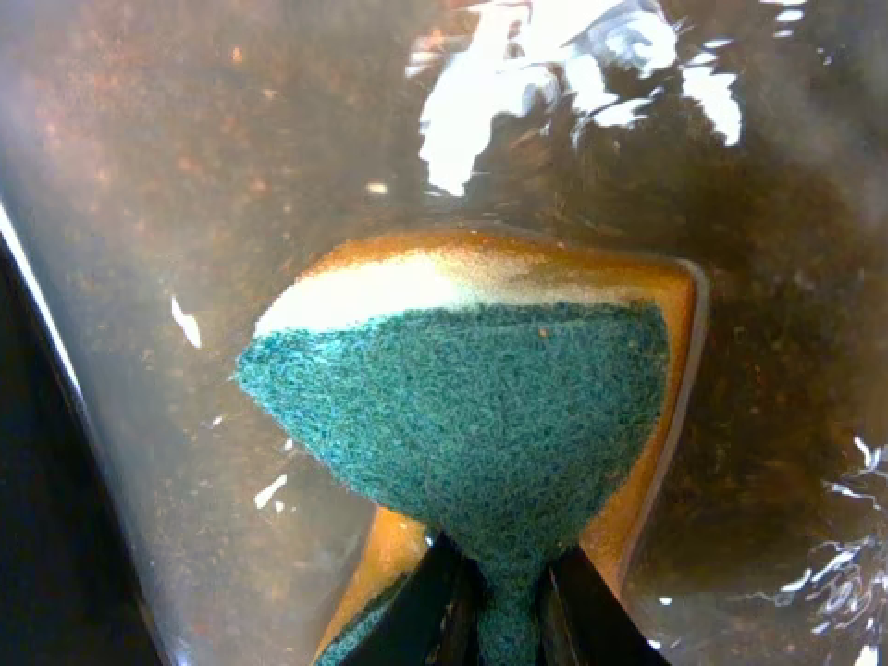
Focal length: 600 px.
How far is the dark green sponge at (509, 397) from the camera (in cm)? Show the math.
Real span ≈ 4.0 cm
Edge pixels: (388, 506), (613, 305)
Span in pixels = √((613 - 388)² + (506 - 305)²) = 302 px
Distance = focal length · real span / span in pixels = 600 · 4.0 / 302 = 7.9 cm
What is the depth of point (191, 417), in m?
0.108
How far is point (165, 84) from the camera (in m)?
0.093
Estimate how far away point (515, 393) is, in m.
0.075
